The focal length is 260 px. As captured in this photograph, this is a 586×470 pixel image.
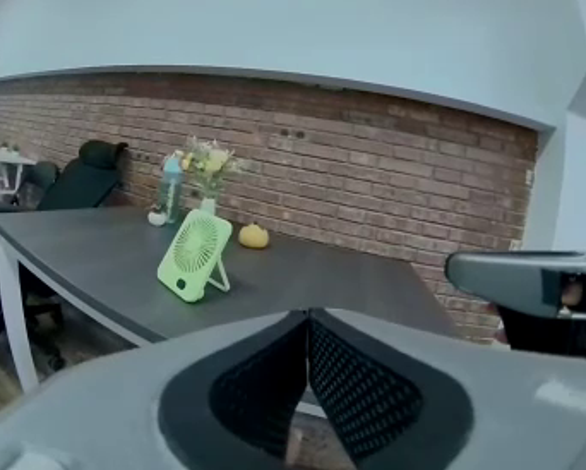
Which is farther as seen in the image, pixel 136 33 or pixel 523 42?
pixel 136 33

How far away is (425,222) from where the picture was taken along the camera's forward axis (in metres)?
1.02

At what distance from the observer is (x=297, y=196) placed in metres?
1.13

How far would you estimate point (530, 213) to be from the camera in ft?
2.94

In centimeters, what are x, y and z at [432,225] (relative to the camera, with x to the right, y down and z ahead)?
(59.4, -2.5, 101.8)

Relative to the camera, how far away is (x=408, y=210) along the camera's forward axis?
1.03m

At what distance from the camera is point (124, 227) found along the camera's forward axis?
0.78 m

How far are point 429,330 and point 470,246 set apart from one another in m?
0.70

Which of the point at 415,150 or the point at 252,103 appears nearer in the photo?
the point at 415,150

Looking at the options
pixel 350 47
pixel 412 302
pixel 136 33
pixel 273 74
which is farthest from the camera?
pixel 136 33

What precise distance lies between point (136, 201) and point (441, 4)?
1.80 meters

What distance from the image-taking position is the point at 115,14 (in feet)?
3.47

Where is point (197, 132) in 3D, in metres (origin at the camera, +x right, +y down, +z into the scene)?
(-0.485, -0.496, 1.191)

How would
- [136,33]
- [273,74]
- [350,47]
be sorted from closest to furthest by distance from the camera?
[350,47]
[273,74]
[136,33]

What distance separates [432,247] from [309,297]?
0.71 meters

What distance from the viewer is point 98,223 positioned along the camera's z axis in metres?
0.75

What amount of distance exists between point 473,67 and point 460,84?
10.6cm

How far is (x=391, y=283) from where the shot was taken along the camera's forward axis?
76.4cm

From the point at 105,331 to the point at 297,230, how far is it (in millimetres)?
1248

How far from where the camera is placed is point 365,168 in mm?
1042

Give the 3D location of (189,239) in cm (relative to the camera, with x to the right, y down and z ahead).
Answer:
(-21.2, 1.3, 51.9)

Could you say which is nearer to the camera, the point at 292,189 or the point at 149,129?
the point at 292,189

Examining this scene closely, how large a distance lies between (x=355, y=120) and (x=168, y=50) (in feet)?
3.25
